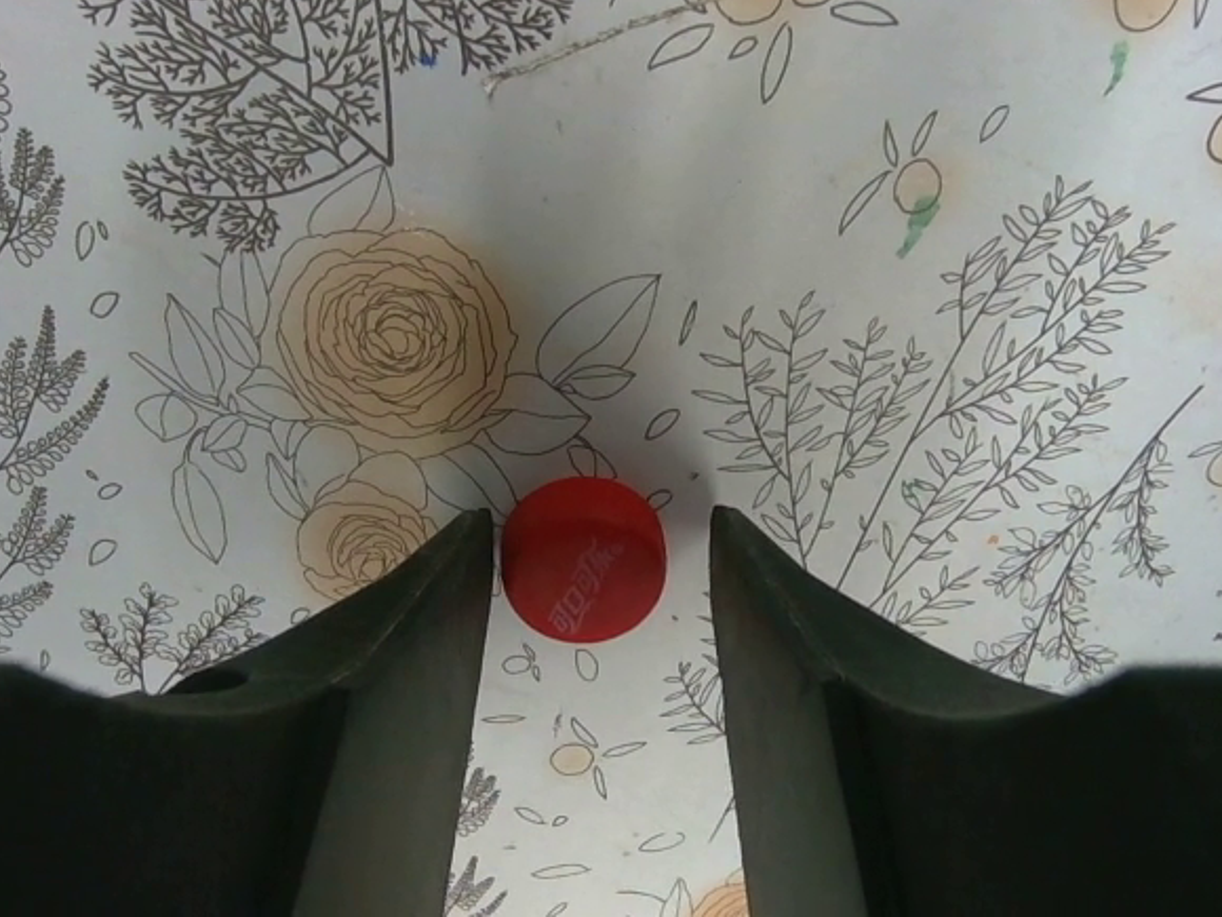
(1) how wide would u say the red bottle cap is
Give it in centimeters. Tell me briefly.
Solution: Looks like 2.8 cm.
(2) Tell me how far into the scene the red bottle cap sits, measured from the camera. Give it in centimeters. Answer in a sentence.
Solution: The red bottle cap sits about 14.2 cm away.
